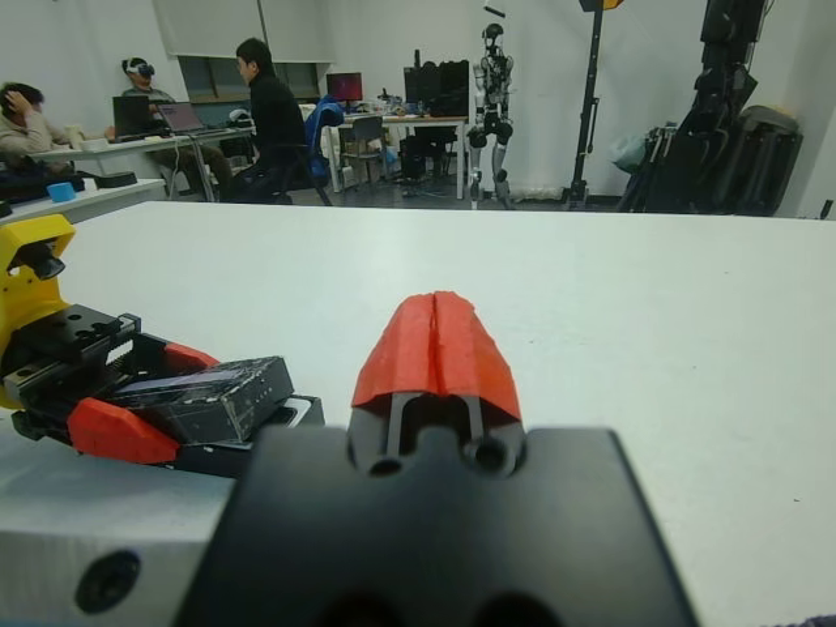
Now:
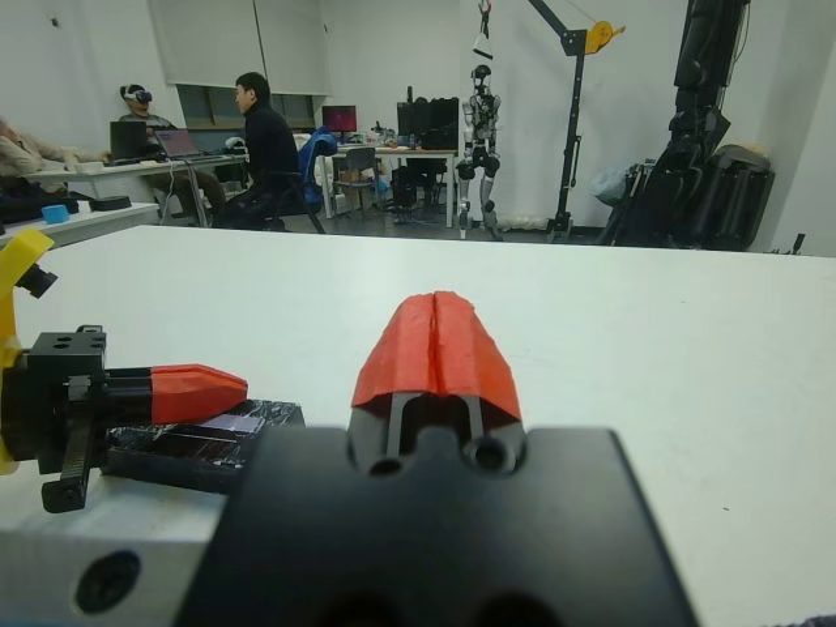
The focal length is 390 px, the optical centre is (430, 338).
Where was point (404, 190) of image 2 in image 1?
[412, 160]
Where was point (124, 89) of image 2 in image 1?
[126, 63]
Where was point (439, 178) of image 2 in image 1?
[449, 147]
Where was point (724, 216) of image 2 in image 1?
[748, 181]
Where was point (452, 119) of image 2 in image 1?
[462, 83]
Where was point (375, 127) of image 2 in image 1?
[382, 94]
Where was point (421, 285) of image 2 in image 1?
[435, 259]
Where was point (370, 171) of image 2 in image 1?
[377, 142]
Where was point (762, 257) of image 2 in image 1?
[794, 223]
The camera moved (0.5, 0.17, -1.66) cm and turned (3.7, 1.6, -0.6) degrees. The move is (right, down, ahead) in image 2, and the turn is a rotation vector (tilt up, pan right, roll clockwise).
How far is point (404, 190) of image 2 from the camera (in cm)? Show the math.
Match in image 1: (412, 160)
Lens distortion: small
Corrected for the turn = (412, 160) rotated by (-3.7, -1.6, 0.6) degrees = (403, 189)
Shift in x = 403 - 404 = -1 px, too small to triangulate
Depth: about 360.7 cm
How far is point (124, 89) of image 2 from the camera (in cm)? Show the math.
Match in image 1: (126, 63)
Lens distortion: too large to triangulate
Depth: about 282.6 cm
